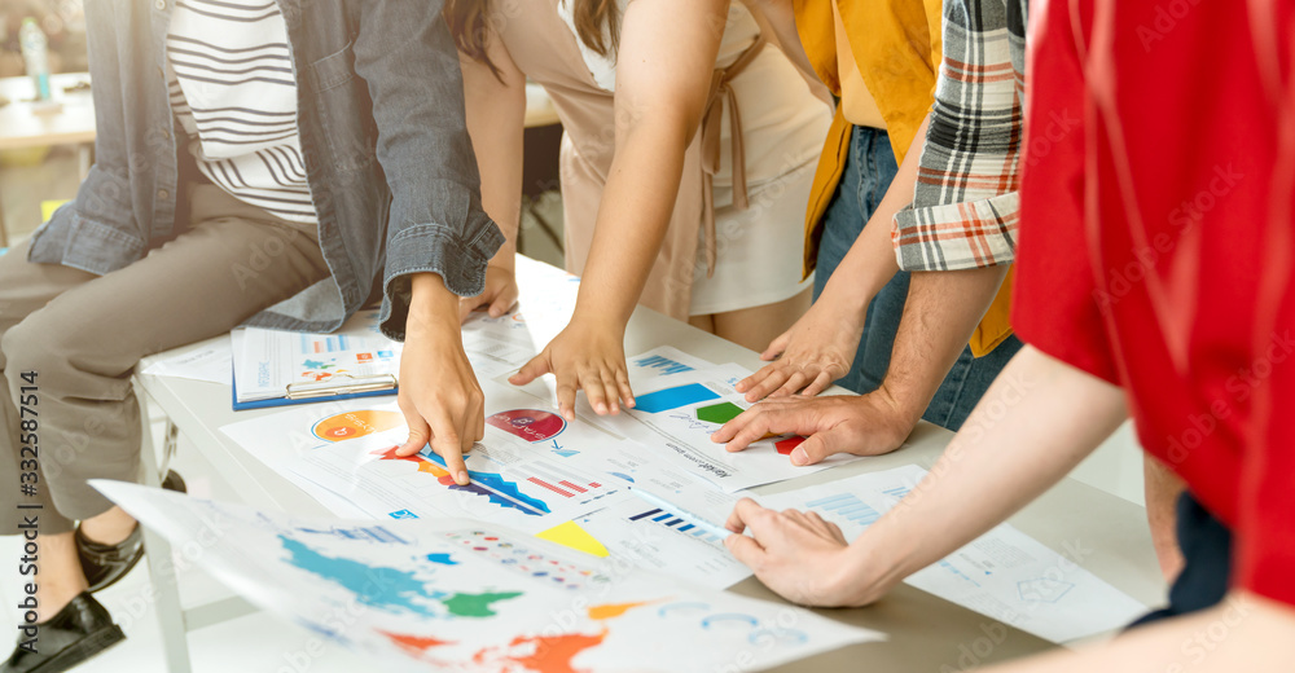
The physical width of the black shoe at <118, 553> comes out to 0.11 m.
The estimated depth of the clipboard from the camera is 1.45 m.
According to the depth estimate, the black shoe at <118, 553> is 1.89 m from the camera.
